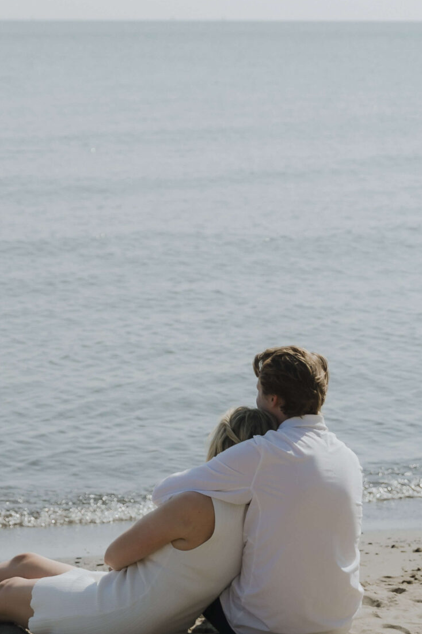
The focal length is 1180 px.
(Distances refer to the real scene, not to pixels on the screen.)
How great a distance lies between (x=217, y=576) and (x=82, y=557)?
3189mm

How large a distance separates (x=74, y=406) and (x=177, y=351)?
91.0 inches

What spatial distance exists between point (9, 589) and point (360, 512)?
179cm

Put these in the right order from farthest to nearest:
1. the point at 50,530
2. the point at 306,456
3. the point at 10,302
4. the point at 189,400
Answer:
the point at 10,302, the point at 189,400, the point at 50,530, the point at 306,456

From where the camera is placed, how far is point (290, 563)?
17.8ft

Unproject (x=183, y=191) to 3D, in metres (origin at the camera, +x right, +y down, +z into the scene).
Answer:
(-0.62, -2.89, 27.02)

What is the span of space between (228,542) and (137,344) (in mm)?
8727

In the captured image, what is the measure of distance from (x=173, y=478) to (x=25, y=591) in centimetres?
113

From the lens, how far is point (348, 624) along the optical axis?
576 centimetres

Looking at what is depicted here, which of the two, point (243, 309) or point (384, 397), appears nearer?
point (384, 397)

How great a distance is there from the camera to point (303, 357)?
5.32 m

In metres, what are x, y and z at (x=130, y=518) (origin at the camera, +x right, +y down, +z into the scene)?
(-0.64, 1.57, 9.42)

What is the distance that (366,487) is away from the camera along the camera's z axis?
33.3 feet

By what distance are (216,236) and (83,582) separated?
16.2 m

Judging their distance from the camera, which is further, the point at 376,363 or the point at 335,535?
the point at 376,363

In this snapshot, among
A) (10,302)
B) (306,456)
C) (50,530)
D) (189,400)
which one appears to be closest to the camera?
(306,456)

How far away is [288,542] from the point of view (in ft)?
17.7

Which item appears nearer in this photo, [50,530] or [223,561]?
[223,561]

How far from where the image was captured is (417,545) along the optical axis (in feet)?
29.1

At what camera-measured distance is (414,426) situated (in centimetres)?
1166

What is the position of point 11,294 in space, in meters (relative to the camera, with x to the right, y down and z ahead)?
(-2.83, -0.31, 16.65)

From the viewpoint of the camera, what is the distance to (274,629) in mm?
5584

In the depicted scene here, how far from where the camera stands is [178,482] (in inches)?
208
